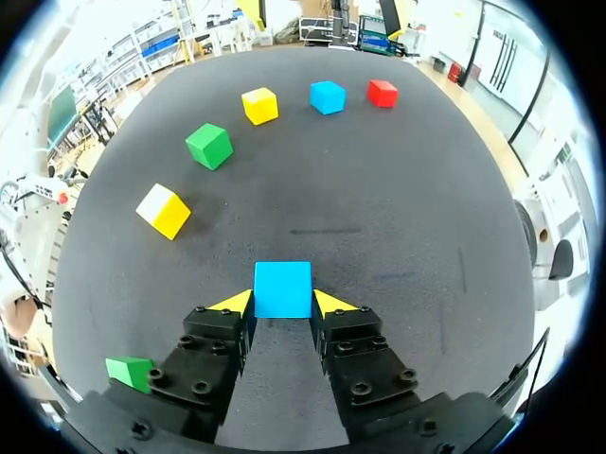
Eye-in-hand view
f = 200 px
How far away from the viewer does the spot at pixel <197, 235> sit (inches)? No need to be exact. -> Around 6 inches.
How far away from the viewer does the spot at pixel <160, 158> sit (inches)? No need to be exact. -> Around 8 inches.
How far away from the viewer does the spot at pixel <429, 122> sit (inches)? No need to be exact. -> Around 8 inches.
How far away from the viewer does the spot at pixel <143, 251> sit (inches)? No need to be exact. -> Around 6 inches.
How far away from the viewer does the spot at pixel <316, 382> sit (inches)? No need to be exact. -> Around 4 inches.
